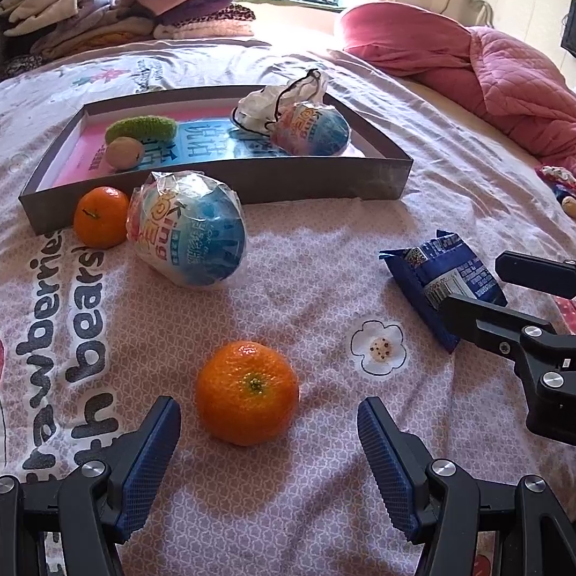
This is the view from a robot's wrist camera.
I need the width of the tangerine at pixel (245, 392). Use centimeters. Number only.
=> 3.9
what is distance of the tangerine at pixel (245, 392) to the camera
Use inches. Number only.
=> 4.6
